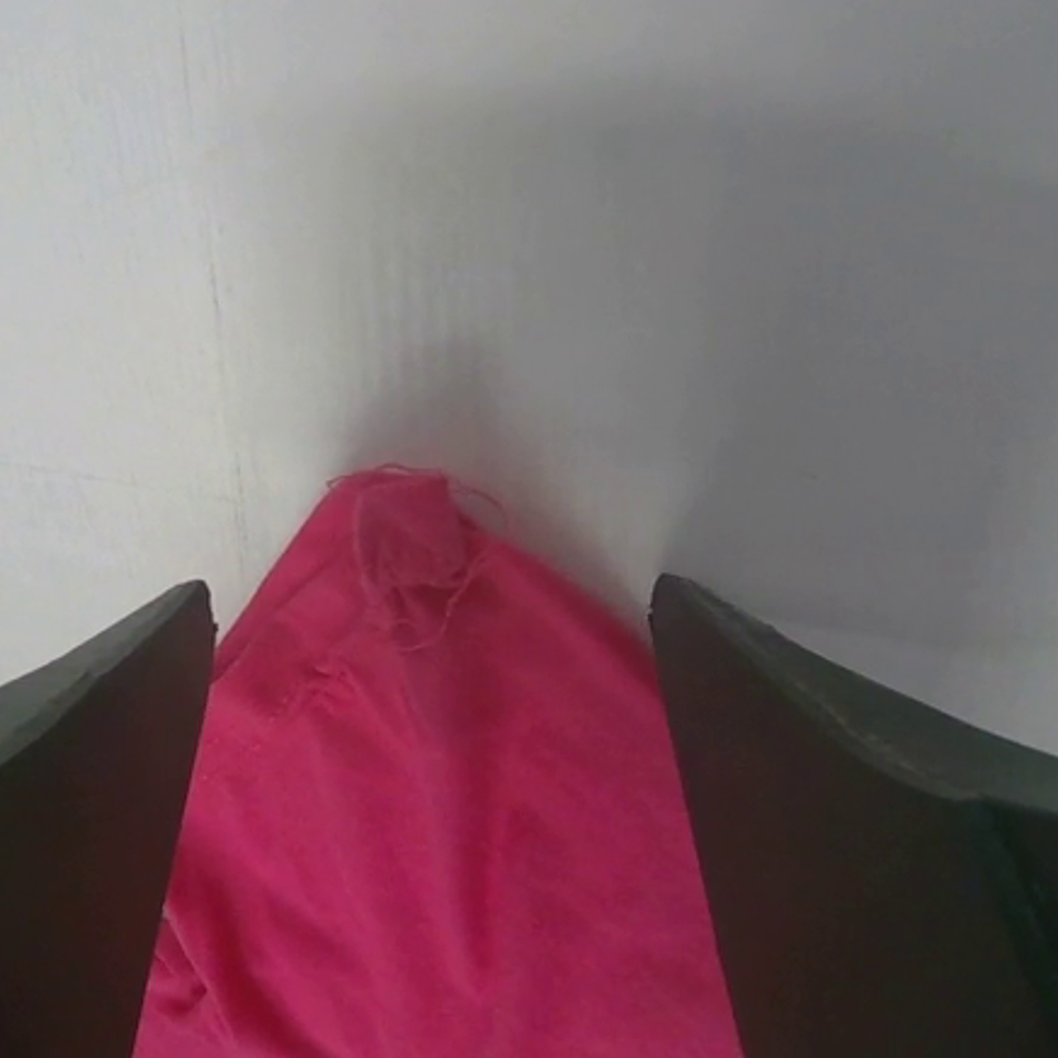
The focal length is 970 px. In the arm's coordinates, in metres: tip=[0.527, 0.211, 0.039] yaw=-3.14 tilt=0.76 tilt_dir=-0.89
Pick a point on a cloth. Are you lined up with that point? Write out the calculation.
Cloth: at (440, 852)
Spot straight below the gripper: (458, 577)
Error right in the image ≈ -0.010 m
Error up in the image ≈ -0.067 m
Image right, in the arm's axes = (cos(yaw), sin(yaw)) = (cos(-3.14), sin(-3.14)) = (-1.000, -0.002)
Image up, in the arm's axes = (-sin(yaw), cos(yaw)) = (0.002, -1.000)
Move = error right × image right + error up × image up = -0.010 × (-1.000, -0.002) + (-0.067) × (0.002, -1.000) = (0.010, 0.067) m
Goal = tip + move = (0.527, 0.211) + (0.010, 0.067) = (0.537, 0.278) m
Length of the move = √(0.010² + 0.067²) = 0.068 m
Lined up (within 0.02 m)? 0.068 ≥ 0.02, so no
